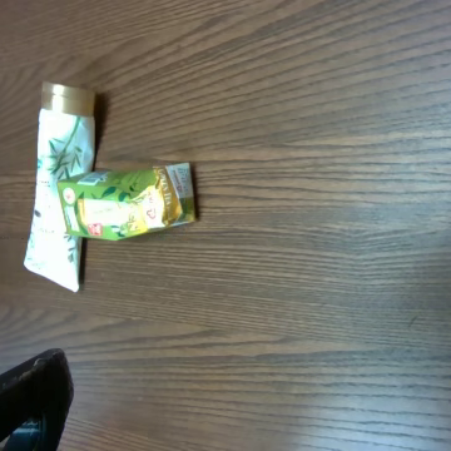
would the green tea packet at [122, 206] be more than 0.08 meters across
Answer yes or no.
No.
